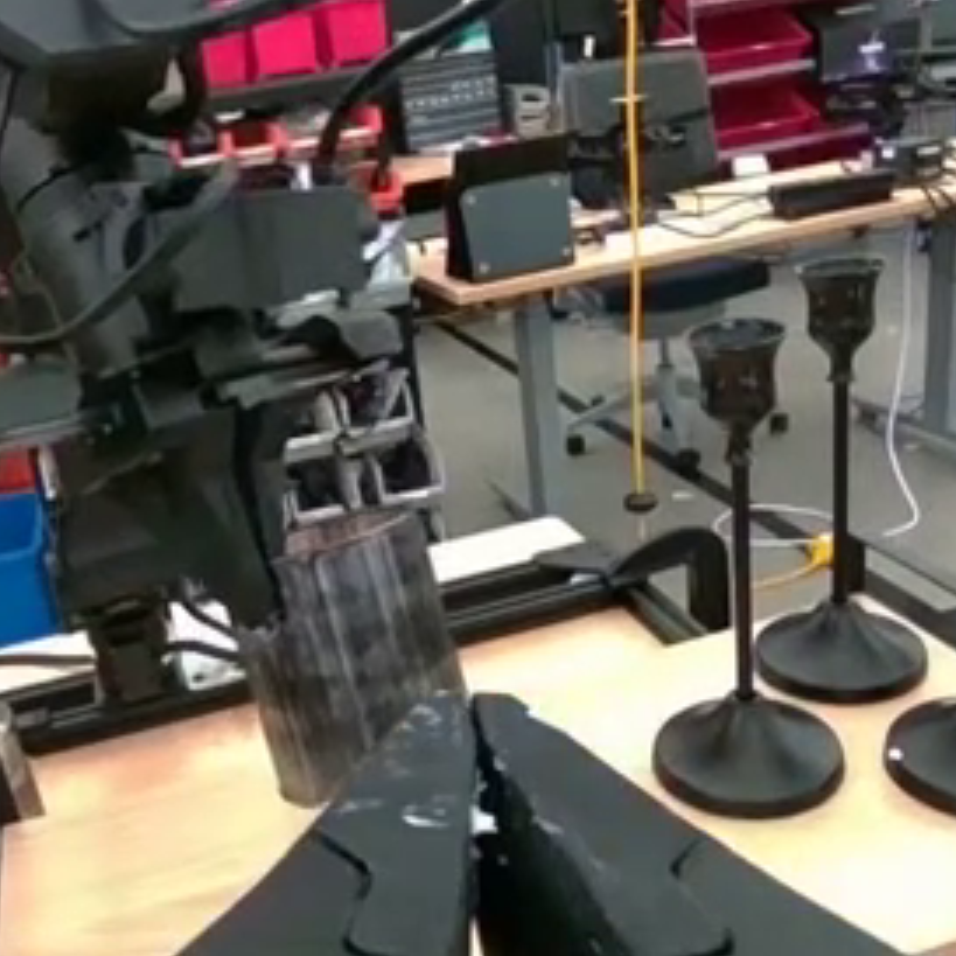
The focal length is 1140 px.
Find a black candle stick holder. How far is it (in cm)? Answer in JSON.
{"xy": [838, 656], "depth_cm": 46.7}
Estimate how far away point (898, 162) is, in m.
2.687
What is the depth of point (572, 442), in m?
3.526
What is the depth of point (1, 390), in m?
0.311
